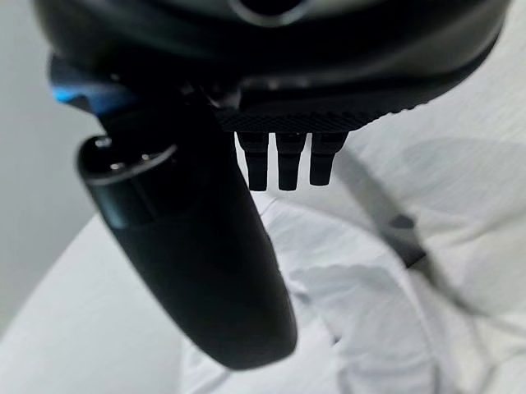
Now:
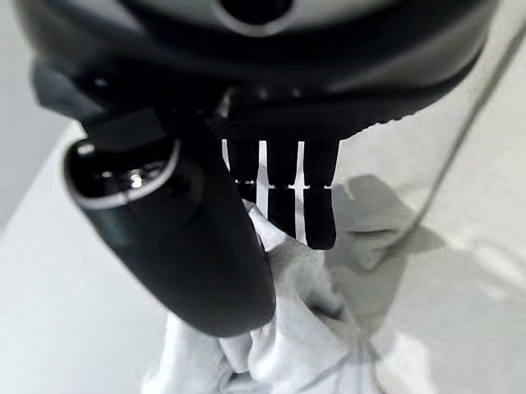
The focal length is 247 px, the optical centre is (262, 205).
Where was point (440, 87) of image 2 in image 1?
on the gripper
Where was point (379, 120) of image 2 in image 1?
on the gripper
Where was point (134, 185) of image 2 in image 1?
moved
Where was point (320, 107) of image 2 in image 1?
on the gripper
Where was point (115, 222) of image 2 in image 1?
on the gripper
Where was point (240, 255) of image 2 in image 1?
on the gripper
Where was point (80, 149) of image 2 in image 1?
on the gripper
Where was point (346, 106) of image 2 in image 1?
on the gripper
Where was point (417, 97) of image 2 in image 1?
on the gripper
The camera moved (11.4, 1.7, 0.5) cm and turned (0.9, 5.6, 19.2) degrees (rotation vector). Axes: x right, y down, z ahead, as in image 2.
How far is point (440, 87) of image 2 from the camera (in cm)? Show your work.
Match in image 1: it moves with the camera, so can't triangulate
Depth by eye ≈ 7.3 cm
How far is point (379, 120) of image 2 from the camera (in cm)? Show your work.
Match in image 1: it moves with the camera, so can't triangulate
Depth by eye ≈ 7.5 cm
